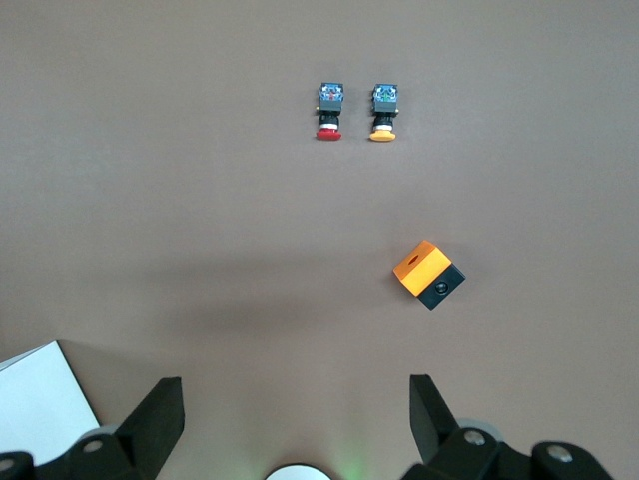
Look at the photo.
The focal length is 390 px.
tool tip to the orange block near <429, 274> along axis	39.1 cm
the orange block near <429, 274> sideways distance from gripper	Right: 17.0 cm
